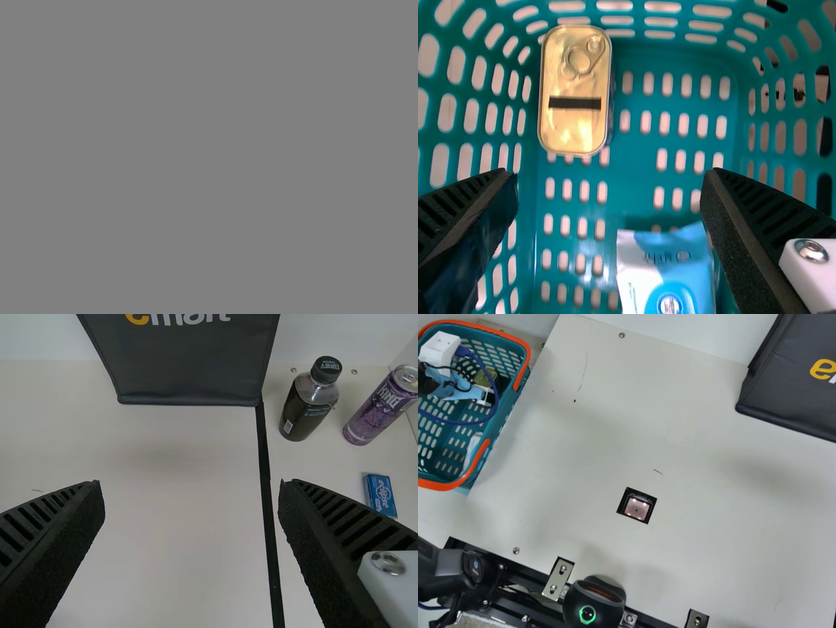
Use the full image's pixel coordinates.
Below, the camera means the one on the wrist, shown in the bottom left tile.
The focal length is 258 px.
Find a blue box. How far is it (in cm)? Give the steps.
Location: (380, 494)
Endpoints: (366, 499), (393, 493)
Span in pixels = sqrt((393 - 366)^2 + (499 - 493)^2) = 28 px
Real span: about 4.5 cm
Distance from the camera = focal length * real span / span in pixels = 258 * 4.5 / 28 = 41.5 cm
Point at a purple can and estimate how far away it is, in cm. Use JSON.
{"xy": [382, 405], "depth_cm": 40.8}
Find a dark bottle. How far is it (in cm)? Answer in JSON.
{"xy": [310, 402], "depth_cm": 39.9}
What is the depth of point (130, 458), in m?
0.488
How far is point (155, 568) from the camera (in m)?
0.406
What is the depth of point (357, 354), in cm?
57.7
